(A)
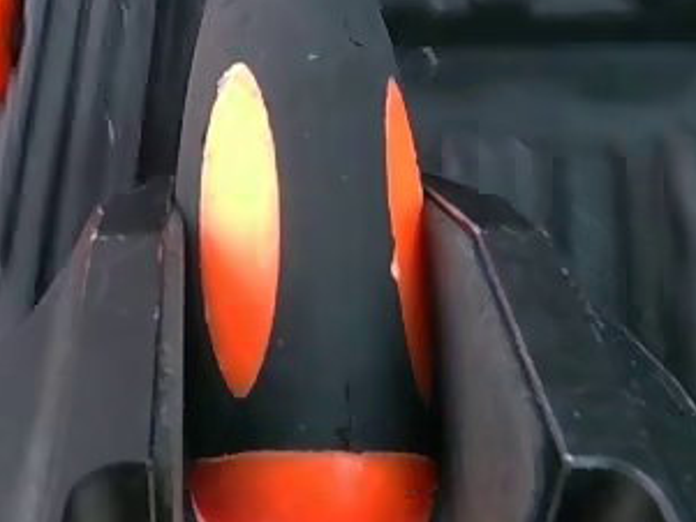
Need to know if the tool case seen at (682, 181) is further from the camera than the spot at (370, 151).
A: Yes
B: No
A

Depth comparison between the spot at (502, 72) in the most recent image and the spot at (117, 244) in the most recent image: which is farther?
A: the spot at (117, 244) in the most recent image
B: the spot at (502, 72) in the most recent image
B

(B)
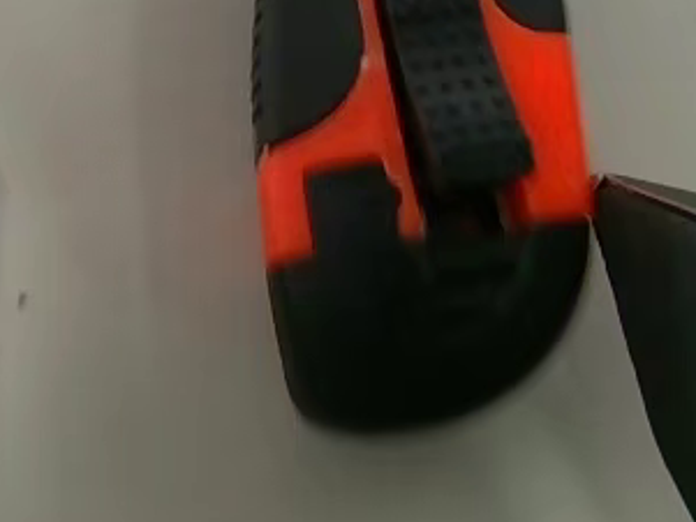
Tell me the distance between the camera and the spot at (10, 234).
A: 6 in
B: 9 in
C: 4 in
C

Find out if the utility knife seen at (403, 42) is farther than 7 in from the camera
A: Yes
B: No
B

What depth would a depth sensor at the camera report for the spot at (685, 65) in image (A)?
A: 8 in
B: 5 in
B

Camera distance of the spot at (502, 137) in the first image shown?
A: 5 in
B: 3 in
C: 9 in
A

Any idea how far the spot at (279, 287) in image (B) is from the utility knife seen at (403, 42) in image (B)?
1 in

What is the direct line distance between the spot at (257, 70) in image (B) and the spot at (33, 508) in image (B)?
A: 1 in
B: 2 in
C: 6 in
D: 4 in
B

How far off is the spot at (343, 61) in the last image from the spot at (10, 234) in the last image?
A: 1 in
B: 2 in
B

